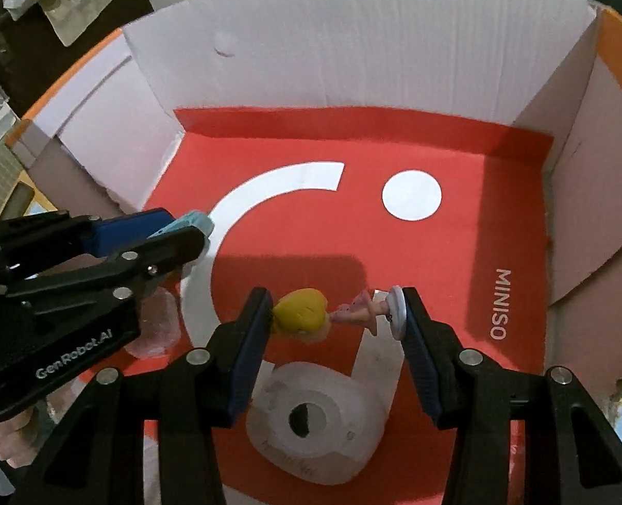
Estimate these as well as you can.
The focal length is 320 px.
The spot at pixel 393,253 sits 6.2 inches from the camera.
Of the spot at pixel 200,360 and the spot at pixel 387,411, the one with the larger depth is the spot at pixel 387,411.
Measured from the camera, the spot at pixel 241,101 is 7.6 inches away.
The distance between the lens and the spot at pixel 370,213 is 6.8 inches.
